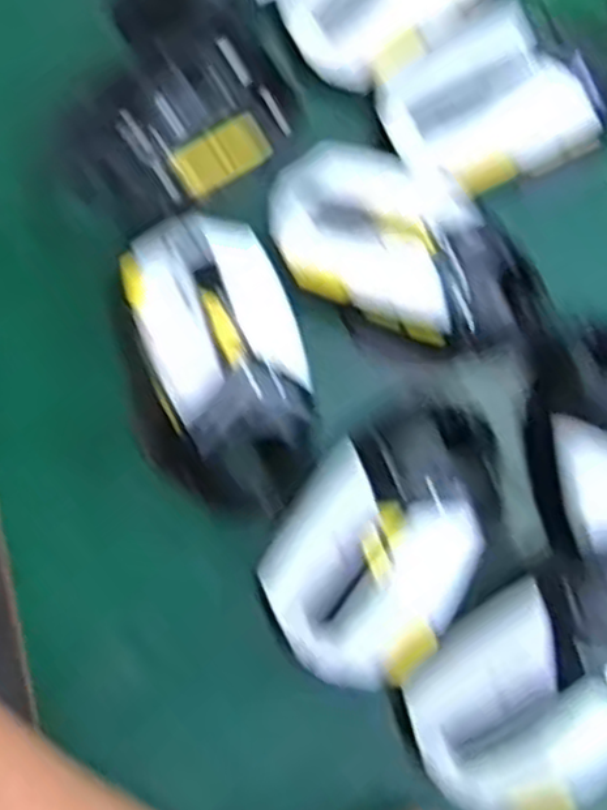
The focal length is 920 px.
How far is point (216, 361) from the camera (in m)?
0.363
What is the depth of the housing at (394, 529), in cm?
36.7
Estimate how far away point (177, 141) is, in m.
0.388
